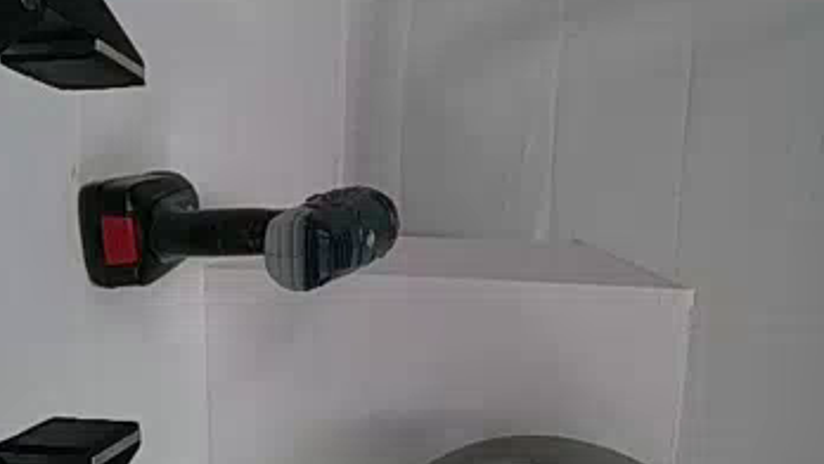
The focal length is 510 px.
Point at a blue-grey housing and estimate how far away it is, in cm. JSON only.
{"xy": [335, 240], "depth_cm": 26.7}
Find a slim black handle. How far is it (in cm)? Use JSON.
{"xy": [214, 233], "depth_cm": 30.3}
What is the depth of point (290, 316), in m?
0.44
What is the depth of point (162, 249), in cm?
30.7
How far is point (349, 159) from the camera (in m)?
1.00
